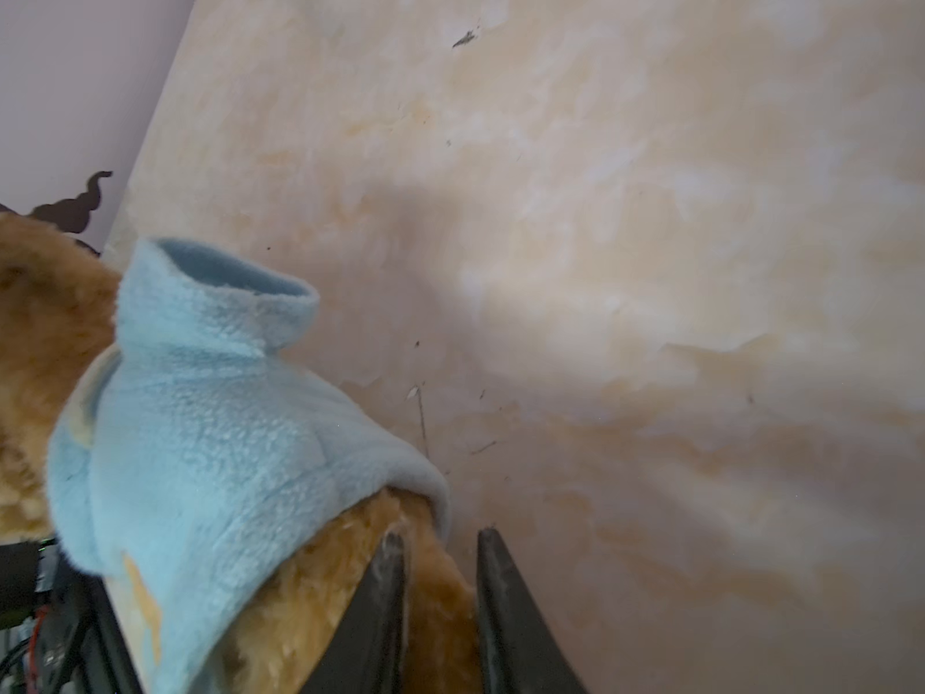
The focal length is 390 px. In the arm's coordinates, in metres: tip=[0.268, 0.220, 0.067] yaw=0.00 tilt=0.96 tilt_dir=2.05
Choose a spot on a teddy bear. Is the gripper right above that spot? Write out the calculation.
Teddy bear: pixel (31, 324)
Where the gripper would land: (432, 551)
Error right in the picture ~ -0.159 m
Error up in the picture ~ 0.071 m
Picture right, in the arm's axes = (cos(yaw), sin(yaw)) = (cos(0.00), sin(0.00)) = (1.000, 0.000)
Picture up, in the arm's axes = (-sin(yaw), cos(yaw)) = (0.000, 1.000)
Move = error right * picture right + error up * picture up = -0.159 * (1.000, 0.000) + 0.071 * (0.000, 1.000) = (-0.159, 0.071) m
Goal = tip + move = (0.268, 0.220) + (-0.159, 0.071) = (0.109, 0.291) m
Length of the move = sqrt((-0.159)**2 + 0.071**2) = 0.174 m
Lined up (within 0.02 m)? 0.174 >= 0.02, so no
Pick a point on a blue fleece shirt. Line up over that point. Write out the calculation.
Blue fleece shirt: pixel (212, 451)
Where the gripper would land: (432, 551)
Error right in the picture ~ -0.038 m
Error up in the picture ~ 0.022 m
Picture right, in the arm's axes = (cos(yaw), sin(yaw)) = (cos(0.00), sin(0.00)) = (1.000, 0.000)
Picture up, in the arm's axes = (-sin(yaw), cos(yaw)) = (0.000, 1.000)
Move = error right * picture right + error up * picture up = -0.038 * (1.000, 0.000) + 0.022 * (0.000, 1.000) = (-0.038, 0.022) m
Goal = tip + move = (0.268, 0.220) + (-0.038, 0.022) = (0.230, 0.242) m
Length of the move = sqrt((-0.038)**2 + 0.022**2) = 0.044 m
Already lined up (within 0.02 m)? 0.044 >= 0.02, so no
